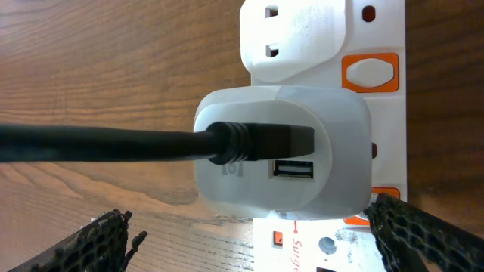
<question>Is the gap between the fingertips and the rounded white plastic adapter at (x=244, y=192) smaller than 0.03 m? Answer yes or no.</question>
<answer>Yes.</answer>
